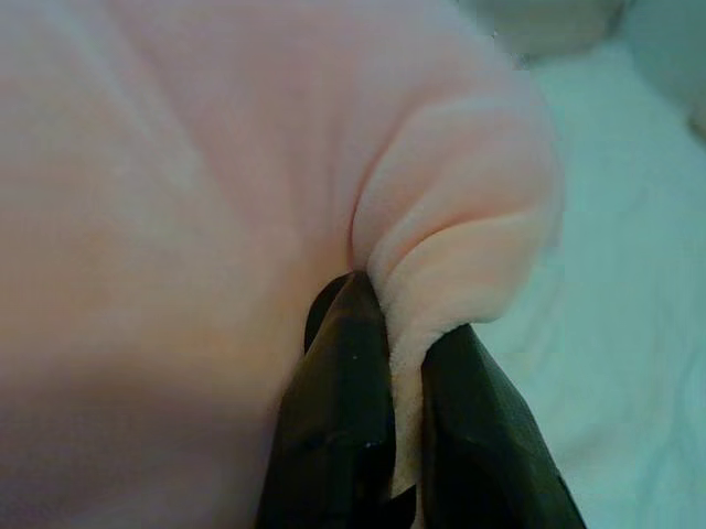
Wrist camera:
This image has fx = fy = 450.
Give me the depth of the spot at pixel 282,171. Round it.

10 cm

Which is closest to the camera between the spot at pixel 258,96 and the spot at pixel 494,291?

the spot at pixel 494,291

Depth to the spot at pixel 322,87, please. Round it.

10 cm

